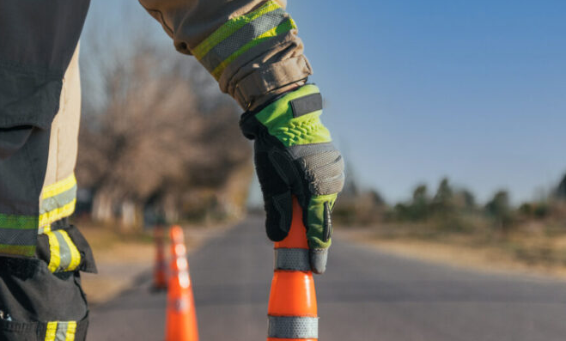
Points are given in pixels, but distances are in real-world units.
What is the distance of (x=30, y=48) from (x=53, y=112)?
0.51ft

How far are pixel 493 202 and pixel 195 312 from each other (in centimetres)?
1056

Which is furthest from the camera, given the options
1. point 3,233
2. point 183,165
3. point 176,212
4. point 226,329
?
point 176,212

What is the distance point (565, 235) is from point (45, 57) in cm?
2207

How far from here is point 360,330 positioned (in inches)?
292

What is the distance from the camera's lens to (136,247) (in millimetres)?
26398

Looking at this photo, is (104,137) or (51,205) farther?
(104,137)

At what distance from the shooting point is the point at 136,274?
15389 mm

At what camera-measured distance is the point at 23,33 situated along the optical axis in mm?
1630

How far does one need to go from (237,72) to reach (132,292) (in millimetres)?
10641

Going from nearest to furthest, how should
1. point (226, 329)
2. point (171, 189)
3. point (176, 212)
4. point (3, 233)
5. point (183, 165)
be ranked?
point (3, 233) < point (226, 329) < point (183, 165) < point (171, 189) < point (176, 212)

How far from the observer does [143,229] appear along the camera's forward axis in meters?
44.1

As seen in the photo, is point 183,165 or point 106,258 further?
point 183,165

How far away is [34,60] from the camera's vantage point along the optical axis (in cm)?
165

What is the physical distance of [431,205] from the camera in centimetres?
684

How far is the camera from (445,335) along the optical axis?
695cm

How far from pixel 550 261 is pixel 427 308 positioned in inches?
374

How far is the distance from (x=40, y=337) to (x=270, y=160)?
655 millimetres

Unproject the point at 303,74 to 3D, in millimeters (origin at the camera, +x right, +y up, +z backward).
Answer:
(47, 220, -1608)

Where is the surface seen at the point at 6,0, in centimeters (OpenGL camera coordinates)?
(-64, 39, -163)

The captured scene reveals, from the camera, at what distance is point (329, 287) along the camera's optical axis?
36.8ft

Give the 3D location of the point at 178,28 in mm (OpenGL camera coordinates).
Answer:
(-246, 332, -1653)
